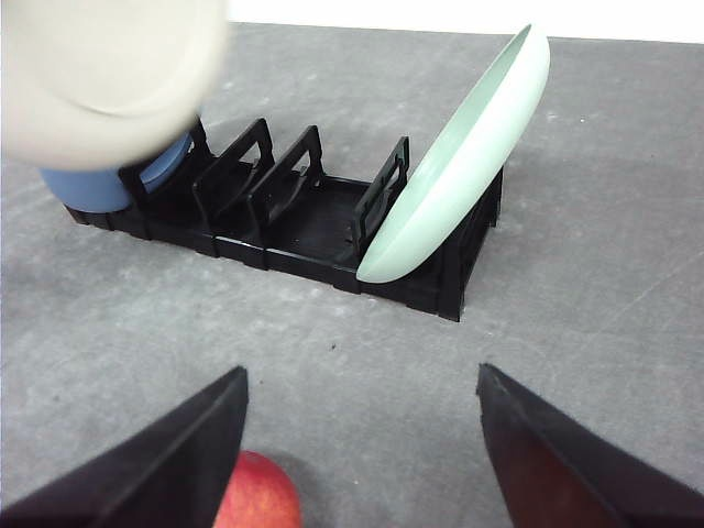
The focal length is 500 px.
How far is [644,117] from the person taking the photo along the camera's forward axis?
492mm

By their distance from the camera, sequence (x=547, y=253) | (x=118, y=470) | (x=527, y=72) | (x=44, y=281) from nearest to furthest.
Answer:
(x=118, y=470) → (x=527, y=72) → (x=547, y=253) → (x=44, y=281)

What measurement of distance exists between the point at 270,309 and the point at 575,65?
0.455 m

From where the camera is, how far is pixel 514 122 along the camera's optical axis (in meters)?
0.251

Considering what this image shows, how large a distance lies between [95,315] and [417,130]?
0.356m

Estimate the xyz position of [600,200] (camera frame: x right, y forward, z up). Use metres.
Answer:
(0.201, 0.421, 0.052)

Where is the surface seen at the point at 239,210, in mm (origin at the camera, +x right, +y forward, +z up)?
(-112, 456, 48)

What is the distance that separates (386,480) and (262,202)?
217mm

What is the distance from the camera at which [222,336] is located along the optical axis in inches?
14.87

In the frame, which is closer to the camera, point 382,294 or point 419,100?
point 382,294

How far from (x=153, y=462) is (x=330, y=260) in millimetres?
334

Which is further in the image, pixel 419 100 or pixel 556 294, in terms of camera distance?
pixel 419 100

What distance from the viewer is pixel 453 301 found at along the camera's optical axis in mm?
347

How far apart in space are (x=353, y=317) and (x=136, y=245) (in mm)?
230

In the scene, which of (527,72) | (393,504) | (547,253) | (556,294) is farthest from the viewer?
(547,253)

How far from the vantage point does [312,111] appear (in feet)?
1.937

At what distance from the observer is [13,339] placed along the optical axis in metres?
0.404

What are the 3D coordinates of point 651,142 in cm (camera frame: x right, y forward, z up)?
(27.0, 46.5, 11.2)

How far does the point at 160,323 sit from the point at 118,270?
0.286ft

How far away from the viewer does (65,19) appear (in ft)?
0.796

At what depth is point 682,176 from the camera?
427 mm

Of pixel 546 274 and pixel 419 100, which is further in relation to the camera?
pixel 419 100

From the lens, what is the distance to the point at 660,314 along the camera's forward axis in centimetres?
33.9
